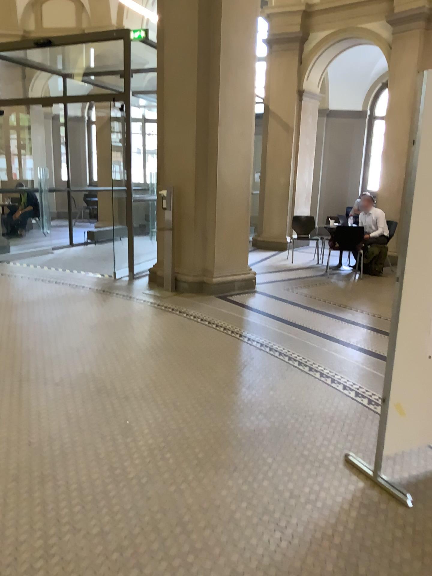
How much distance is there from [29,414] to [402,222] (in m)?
2.43

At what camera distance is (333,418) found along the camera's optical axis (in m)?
3.04

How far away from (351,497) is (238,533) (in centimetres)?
61

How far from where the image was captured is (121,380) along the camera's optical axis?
3508mm

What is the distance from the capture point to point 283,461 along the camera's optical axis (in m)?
2.56

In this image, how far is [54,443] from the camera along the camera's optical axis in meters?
2.67

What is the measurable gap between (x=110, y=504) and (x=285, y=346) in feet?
8.04

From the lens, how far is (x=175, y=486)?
234cm

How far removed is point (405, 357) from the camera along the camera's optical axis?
7.55ft

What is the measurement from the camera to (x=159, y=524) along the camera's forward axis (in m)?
2.08

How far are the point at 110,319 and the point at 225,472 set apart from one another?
9.09 ft

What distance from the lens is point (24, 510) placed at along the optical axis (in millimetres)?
2141

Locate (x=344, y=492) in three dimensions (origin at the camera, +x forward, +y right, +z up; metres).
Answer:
(2.32, 0.62, -1.00)

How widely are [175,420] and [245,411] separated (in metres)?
0.46

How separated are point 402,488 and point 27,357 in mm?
2915

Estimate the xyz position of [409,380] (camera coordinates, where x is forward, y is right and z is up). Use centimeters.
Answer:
(237, 95, -46)

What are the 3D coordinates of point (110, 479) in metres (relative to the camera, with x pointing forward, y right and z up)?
(2.37, -0.53, -0.96)

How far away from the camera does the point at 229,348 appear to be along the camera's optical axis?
425cm
